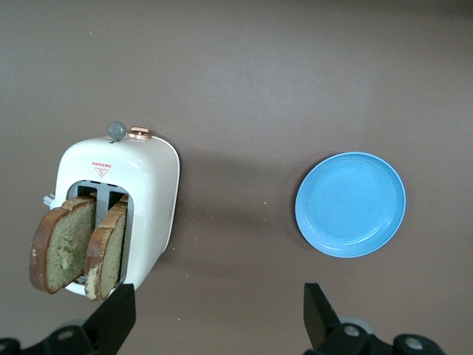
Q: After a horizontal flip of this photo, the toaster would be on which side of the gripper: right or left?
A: right
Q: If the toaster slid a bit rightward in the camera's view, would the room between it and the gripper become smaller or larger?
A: smaller
